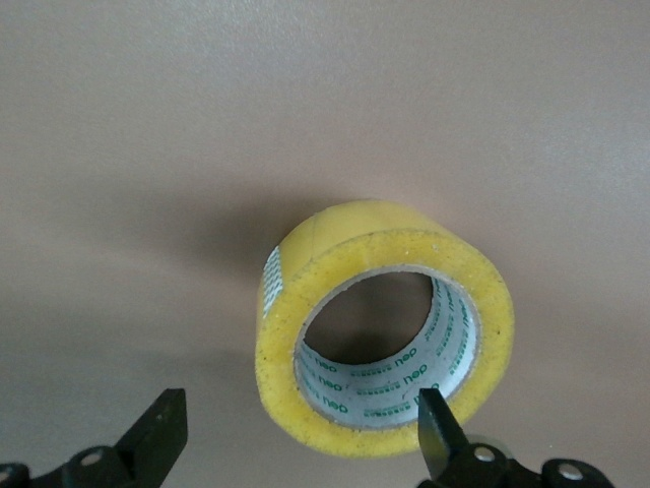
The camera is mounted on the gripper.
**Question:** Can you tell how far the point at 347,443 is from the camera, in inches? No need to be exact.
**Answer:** 7 inches

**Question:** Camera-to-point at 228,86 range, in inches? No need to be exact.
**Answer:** 6 inches

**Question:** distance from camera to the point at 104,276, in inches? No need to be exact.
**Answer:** 7 inches

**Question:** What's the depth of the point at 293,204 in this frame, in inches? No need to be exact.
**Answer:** 7 inches

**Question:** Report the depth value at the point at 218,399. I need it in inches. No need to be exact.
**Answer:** 8 inches

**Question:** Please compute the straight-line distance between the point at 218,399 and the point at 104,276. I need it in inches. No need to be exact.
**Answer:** 3 inches

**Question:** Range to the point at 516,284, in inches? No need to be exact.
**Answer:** 8 inches

